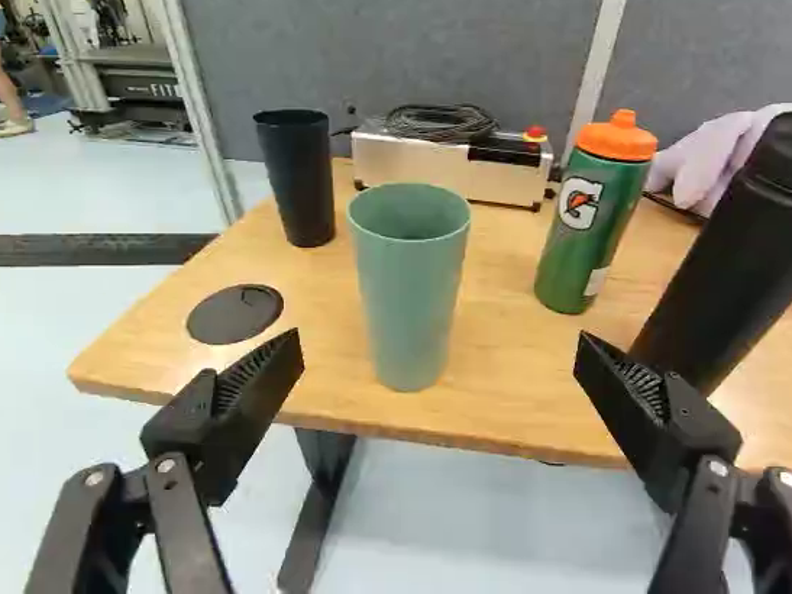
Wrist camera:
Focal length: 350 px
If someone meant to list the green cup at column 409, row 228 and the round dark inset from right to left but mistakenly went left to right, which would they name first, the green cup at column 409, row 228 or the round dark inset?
The round dark inset.
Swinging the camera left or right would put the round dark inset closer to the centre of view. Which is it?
Left.
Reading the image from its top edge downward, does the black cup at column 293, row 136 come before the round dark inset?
Yes.
